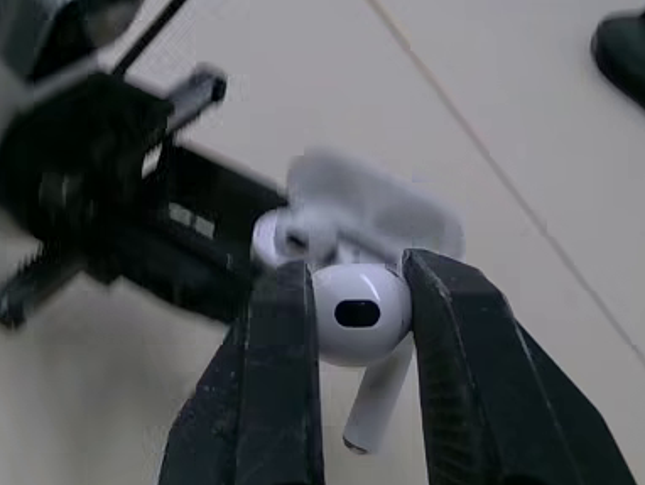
what is distance of the white earbud at 353,308 to the camera
Round it.
10 cm.
How far does the camera sit from point 379,313? Round it.
10 cm.
Distance from point 159,213 to the white earbud at 353,308? Round it.
12 cm.
In terms of depth, which comes first from the camera: point 561,245 or point 493,426?
Point 493,426.
Okay, point 117,436 versus point 215,305: which one's closer to the camera?
Point 215,305.
How far away does point 159,213 sit from the point where this was shot? Round it.
20 cm.
